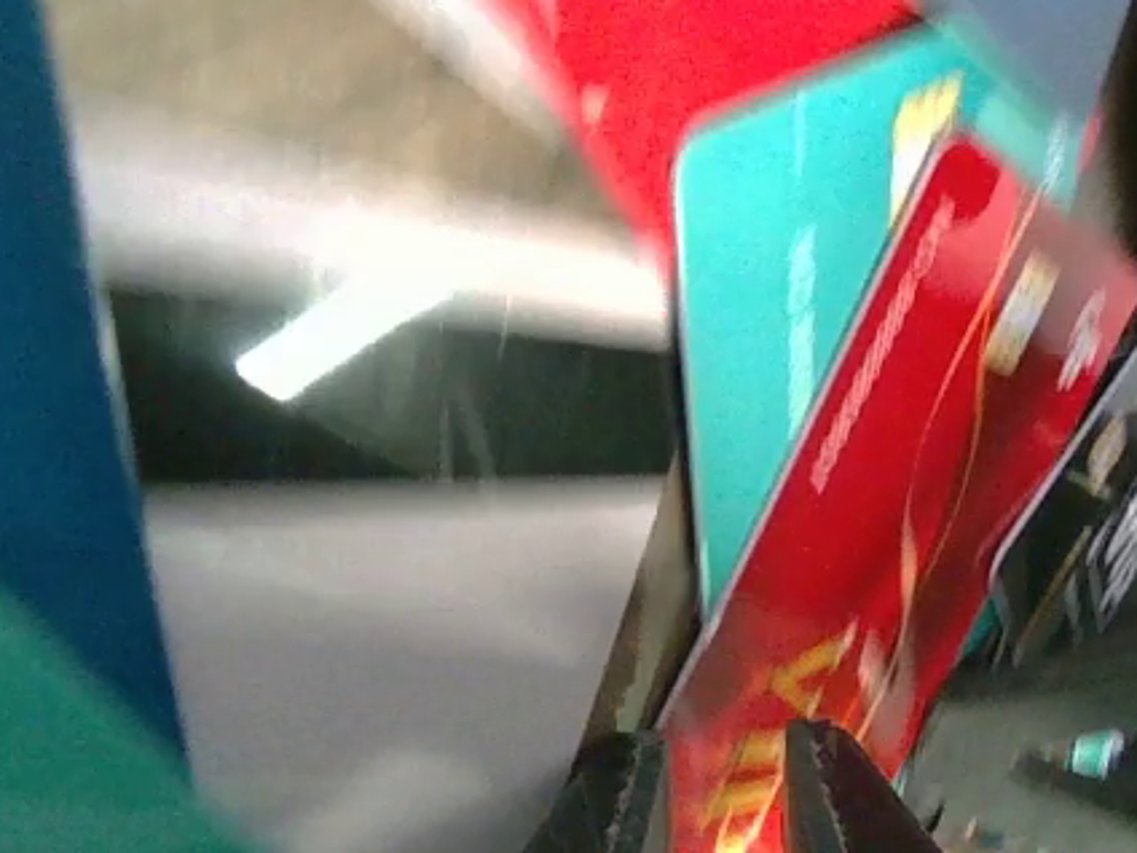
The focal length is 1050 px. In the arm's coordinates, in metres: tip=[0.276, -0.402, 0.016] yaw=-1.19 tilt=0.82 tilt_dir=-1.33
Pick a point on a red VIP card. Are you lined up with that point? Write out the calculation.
Red VIP card: at (926, 451)
Going straight down, the gripper lands at: (688, 758)
Gap right in the image ≈ 0.034 m
Gap up in the image ≈ 0.018 m
Image right, in the arm's axes = (cos(yaw), sin(yaw)) = (cos(-1.19), sin(-1.19)) = (0.372, -0.928)
Image up, in the arm's axes = (-sin(yaw), cos(yaw)) = (0.928, 0.372)
Move = gap right × image right + gap up × image up = 0.034 × (0.372, -0.928) + 0.018 × (0.928, 0.372) = (0.029, -0.025) m
Target = tip + move = (0.276, -0.402) + (0.029, -0.025) = (0.305, -0.427) m
Distance to move = √(0.029² + (-0.025)²) = 0.038 m
Lined up (within 0.02 m)? 0.038 ≥ 0.02, so no
